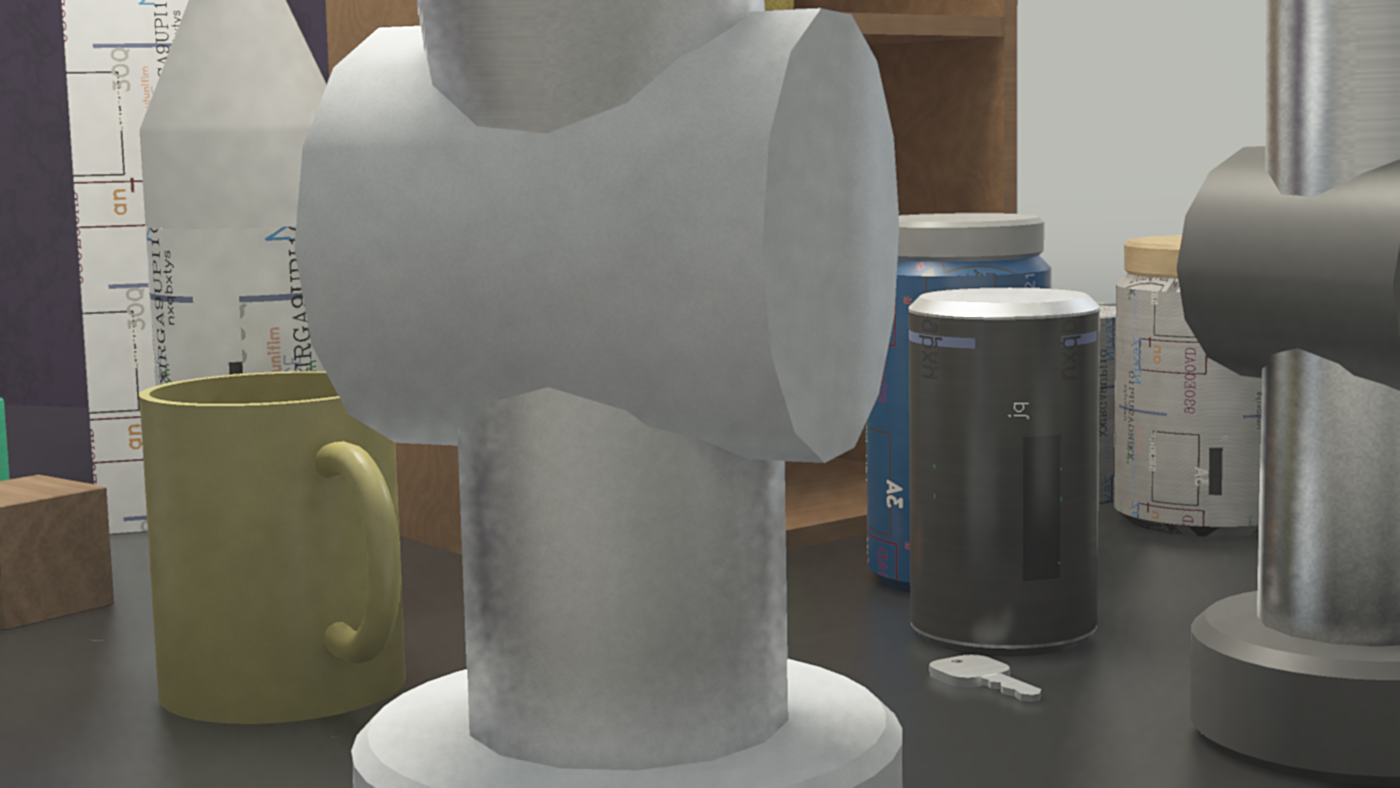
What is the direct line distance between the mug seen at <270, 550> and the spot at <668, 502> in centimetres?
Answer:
20.0
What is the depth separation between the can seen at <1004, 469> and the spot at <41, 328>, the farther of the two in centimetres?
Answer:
352.4
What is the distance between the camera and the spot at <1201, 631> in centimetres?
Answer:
55.8
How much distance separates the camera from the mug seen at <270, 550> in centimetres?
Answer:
58.9
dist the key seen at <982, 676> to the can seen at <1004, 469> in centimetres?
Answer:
7.1
